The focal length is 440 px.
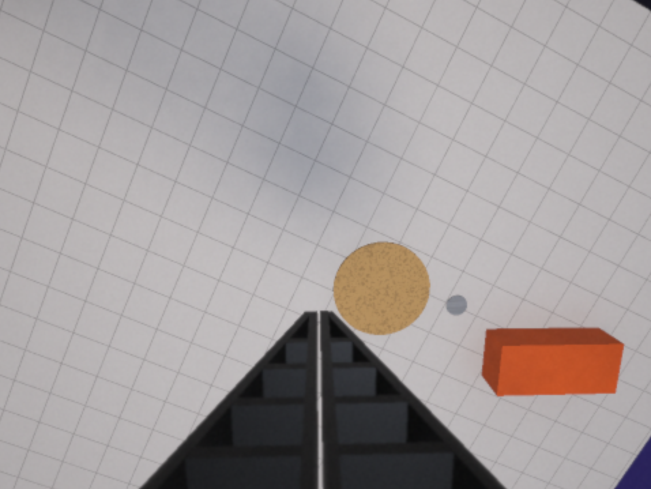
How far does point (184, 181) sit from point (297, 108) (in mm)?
117

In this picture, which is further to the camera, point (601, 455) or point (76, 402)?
point (601, 455)

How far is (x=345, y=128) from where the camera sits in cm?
38.0

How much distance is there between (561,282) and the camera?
0.425m

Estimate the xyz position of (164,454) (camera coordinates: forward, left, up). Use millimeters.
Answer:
(448, 163, -212)

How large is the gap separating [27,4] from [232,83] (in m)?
0.167

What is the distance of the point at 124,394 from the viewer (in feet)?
1.410

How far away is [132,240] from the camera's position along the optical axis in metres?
0.394

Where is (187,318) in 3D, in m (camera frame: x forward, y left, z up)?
(0.414, 0.130, -0.069)

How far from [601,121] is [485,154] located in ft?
0.352

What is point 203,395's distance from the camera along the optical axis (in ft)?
1.425

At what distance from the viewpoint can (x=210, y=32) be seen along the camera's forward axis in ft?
1.169

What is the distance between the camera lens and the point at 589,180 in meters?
0.402

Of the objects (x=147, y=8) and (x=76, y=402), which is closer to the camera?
(x=147, y=8)

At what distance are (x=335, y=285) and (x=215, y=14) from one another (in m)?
0.251

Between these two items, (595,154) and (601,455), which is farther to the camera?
(601,455)

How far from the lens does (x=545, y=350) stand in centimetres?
40.1

